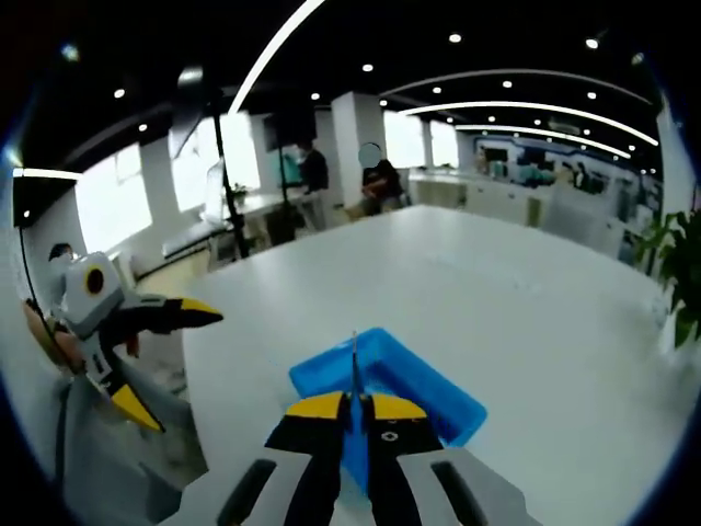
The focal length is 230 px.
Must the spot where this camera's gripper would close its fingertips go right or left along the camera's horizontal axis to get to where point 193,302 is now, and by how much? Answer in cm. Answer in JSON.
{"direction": "left", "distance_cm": 17.4}

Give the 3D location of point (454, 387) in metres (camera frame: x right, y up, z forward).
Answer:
(0.093, -0.100, 0.185)

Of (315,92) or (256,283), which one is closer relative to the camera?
(256,283)

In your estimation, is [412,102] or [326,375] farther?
[412,102]

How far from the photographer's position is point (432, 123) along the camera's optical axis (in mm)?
4697

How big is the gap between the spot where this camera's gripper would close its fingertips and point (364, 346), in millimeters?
151

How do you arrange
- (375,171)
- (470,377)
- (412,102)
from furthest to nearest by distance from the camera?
(412,102) → (375,171) → (470,377)

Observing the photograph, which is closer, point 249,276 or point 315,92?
point 249,276

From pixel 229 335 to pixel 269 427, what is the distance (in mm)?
212

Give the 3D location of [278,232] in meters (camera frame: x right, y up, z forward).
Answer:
(-0.867, 0.548, 2.546)

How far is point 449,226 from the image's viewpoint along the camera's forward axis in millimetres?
809

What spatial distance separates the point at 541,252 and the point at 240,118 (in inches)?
177.78

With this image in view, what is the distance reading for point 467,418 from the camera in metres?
0.171

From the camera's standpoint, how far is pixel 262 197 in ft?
9.445

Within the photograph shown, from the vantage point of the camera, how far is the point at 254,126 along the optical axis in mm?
3211

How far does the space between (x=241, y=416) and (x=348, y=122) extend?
436.3 centimetres

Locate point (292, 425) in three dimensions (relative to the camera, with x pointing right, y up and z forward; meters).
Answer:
(-0.021, -0.051, 0.068)

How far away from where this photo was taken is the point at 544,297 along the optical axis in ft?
1.174

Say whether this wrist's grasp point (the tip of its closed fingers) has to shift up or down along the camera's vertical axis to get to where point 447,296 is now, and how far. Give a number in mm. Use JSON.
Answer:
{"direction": "up", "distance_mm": 31}

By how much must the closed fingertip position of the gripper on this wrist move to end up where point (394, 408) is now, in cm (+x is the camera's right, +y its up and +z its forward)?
(1.3, 0.9, -4.1)

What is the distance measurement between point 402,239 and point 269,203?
74.72 inches

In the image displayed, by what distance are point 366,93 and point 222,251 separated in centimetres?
363.6

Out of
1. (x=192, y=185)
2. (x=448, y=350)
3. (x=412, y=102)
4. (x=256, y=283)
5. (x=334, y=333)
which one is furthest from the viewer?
(x=412, y=102)

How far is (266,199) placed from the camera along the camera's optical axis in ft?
8.267

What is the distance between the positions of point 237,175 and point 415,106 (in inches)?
164.42

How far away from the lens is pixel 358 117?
131.00 inches

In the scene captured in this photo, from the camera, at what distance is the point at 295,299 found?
18.05 inches
